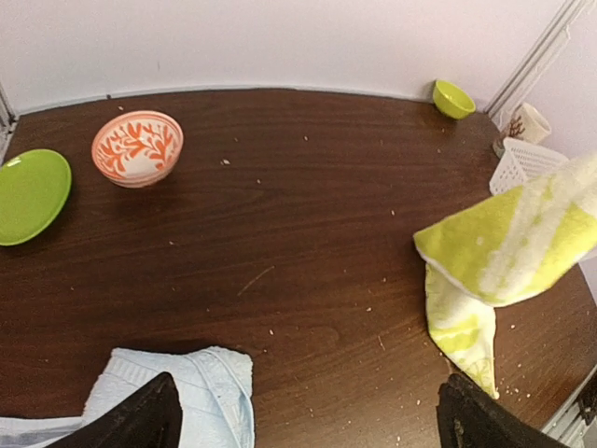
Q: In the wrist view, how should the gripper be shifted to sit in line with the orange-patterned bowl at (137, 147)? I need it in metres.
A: left 0.231, up 0.040
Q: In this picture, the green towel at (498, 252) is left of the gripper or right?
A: right
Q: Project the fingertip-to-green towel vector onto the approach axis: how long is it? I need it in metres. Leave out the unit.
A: 0.178
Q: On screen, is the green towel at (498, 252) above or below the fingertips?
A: above
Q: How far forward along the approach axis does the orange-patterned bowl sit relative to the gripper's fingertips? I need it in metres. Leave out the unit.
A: 0.319
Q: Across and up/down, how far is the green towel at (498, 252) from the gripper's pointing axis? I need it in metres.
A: right 0.187, down 0.042
